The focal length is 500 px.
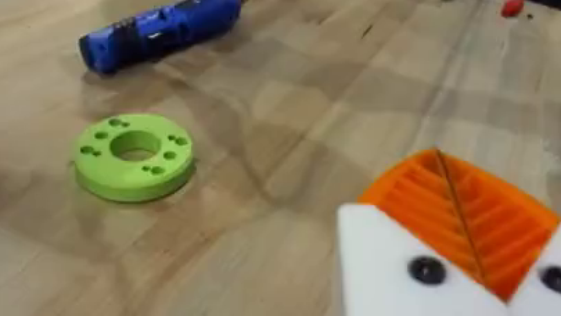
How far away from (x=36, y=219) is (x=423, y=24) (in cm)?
57.0

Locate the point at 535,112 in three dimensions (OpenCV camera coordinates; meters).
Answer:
(0.293, -0.052, 0.560)

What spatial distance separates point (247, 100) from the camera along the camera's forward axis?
0.505 metres

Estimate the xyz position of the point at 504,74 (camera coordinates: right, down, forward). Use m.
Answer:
(0.288, -0.108, 0.629)

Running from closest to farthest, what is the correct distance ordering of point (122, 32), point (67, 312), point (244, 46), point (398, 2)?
1. point (67, 312)
2. point (122, 32)
3. point (244, 46)
4. point (398, 2)

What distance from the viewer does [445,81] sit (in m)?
0.591

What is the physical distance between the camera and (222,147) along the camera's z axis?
444 millimetres

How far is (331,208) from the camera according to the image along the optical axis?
1.313ft

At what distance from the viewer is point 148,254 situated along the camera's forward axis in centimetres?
34.7

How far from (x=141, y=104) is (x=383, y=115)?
0.238 metres

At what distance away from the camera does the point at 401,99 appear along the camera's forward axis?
1.794 feet

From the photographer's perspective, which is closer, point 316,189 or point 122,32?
point 316,189

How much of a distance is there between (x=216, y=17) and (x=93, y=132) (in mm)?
235

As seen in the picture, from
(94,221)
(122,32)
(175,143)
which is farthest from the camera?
(122,32)

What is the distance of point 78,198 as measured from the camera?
37.7 centimetres

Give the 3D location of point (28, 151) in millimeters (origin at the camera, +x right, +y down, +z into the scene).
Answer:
(-197, -5, 410)

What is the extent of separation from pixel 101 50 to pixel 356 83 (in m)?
0.264

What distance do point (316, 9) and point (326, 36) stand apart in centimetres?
8.4

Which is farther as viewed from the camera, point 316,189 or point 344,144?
point 344,144

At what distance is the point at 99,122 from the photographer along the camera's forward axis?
1.474 feet

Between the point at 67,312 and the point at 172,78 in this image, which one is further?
the point at 172,78

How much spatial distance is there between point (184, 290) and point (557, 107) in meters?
0.486

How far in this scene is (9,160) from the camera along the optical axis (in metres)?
0.401
